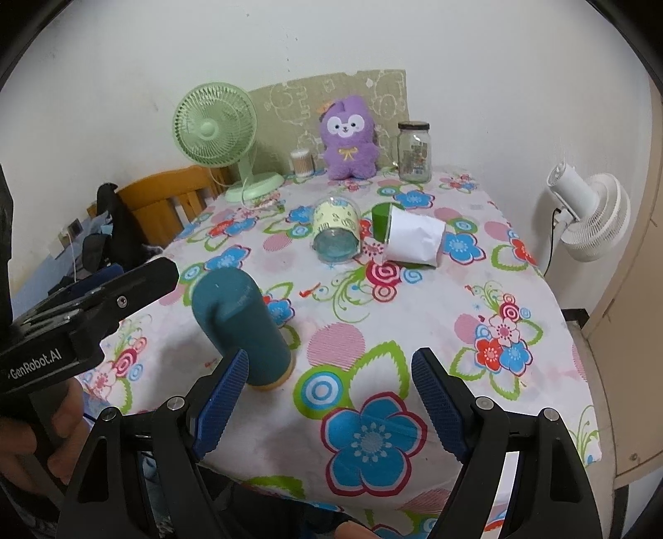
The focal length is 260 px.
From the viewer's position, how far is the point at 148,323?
0.32 meters

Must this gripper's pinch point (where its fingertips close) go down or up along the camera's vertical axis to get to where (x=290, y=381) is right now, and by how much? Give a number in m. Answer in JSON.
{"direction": "down", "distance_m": 0.057}

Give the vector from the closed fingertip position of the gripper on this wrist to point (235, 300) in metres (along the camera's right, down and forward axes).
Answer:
(-0.065, -0.025, 0.037)

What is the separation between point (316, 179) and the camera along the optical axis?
64.4 centimetres

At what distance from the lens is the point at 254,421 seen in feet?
0.66

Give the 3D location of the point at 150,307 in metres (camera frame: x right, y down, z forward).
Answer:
(-0.299, 0.040, 0.348)

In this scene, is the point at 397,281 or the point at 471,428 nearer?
the point at 471,428

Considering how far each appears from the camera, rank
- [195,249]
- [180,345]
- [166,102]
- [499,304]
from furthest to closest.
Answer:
[166,102]
[195,249]
[180,345]
[499,304]

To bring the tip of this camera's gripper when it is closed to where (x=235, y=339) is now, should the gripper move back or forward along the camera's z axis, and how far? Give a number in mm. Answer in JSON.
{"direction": "forward", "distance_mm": 45}

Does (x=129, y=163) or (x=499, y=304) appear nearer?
(x=499, y=304)

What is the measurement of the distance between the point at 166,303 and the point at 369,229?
0.35 metres

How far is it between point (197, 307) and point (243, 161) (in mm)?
570

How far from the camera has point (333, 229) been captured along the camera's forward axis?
0.31 meters

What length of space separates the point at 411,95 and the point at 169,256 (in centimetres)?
70.5

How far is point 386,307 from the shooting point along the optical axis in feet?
0.92

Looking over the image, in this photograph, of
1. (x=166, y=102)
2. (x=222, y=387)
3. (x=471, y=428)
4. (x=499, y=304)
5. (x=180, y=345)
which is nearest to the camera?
(x=471, y=428)

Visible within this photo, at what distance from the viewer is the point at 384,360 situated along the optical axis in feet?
0.76

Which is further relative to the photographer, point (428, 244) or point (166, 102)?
point (166, 102)

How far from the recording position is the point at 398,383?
0.21 meters

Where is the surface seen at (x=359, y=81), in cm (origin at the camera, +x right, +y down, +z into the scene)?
(7.9, -52.4, 50.7)

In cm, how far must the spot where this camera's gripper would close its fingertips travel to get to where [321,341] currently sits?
13.3

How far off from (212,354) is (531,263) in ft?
1.48

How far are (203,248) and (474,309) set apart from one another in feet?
1.56

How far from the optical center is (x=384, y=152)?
0.63 meters

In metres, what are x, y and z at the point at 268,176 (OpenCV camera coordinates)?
(-0.177, -0.312, 0.678)

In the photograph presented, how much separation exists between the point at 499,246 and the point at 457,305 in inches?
6.14

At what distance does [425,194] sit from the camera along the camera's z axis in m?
0.49
